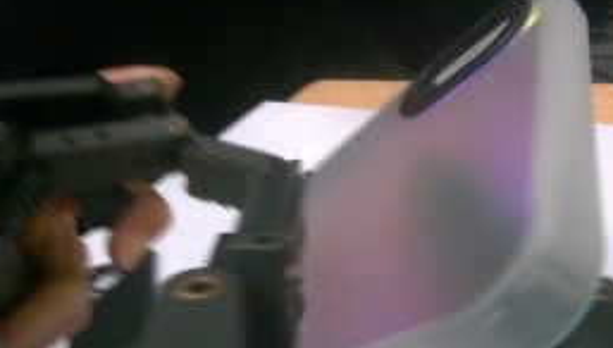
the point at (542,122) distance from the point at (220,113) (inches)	55.4
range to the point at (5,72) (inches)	42.0
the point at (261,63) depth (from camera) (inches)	60.1
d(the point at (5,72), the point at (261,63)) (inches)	26.7
